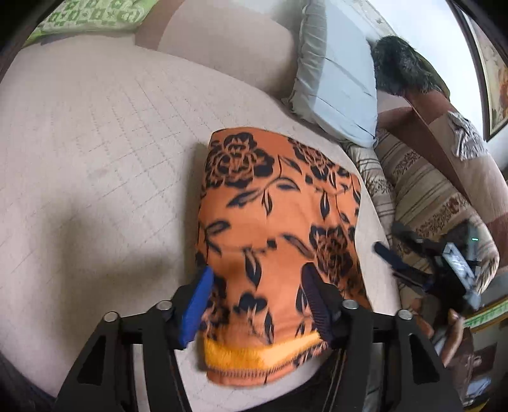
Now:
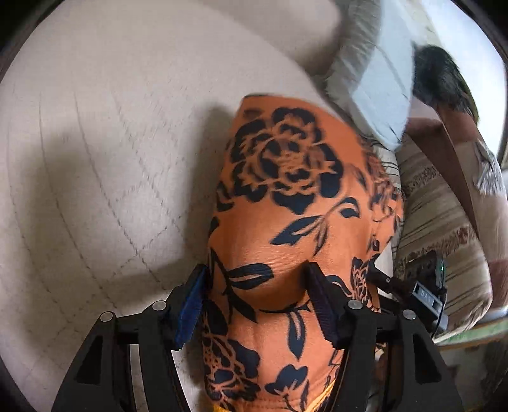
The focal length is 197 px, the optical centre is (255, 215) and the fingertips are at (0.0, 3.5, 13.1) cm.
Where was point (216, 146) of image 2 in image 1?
[200, 166]
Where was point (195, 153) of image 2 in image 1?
[186, 174]
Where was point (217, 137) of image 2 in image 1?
[200, 161]
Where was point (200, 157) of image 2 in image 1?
[189, 177]
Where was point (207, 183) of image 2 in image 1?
[196, 189]
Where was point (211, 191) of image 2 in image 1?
[198, 192]
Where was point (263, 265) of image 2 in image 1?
[223, 220]
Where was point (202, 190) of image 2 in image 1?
[192, 196]
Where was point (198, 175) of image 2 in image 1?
[189, 188]
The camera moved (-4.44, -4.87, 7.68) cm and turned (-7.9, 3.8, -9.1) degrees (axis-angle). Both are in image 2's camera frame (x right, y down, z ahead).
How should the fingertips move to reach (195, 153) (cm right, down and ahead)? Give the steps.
Match in image 1: (186, 174)
Lens distortion: small
Corrected for the turn = (186, 174) rotated by (7.9, -3.8, 9.1) degrees = (178, 131)
Parallax in y = 131 - 153 = -22 px
Pixels from centre = 131 - 215 = -84 px
Depth = (focal length * move down - pixels from centre * move ahead) / parallax = (197 * (-4.87) - (-84) * 7.68) / (-22) = (-959.39 - (-645.12)) / (-22) = -314.27 / (-22) = 14.3 cm
Right of the camera ≈ -4.7 cm
Down from the camera ≈ -4.8 cm
Offset = (right, down, depth) - fingertips = (-4.7, -4.8, 14.3) - (0.0, 3.5, 13.1) = (-4.7, -8.3, 1.2) cm
If I closed now, would that point be between the fingertips? no
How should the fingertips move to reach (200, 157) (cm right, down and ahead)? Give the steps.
Match in image 1: (189, 177)
Lens distortion: too large to triangulate
Depth by eye ≈ 14.4 cm
Right of the camera ≈ -4.3 cm
Down from the camera ≈ -4.5 cm
Offset = (right, down, depth) - fingertips = (-4.3, -4.5, 14.4) - (0.0, 3.5, 13.1) = (-4.3, -8.0, 1.3) cm
If I closed now, would that point be between the fingertips? no
